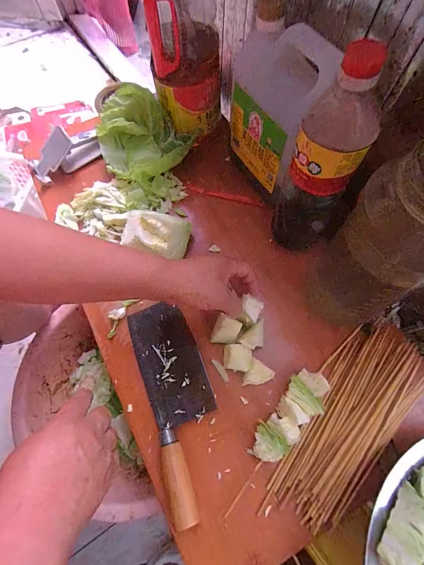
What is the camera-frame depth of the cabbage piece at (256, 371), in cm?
38.3
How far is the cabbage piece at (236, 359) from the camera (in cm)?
39.3
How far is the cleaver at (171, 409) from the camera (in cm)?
37.5
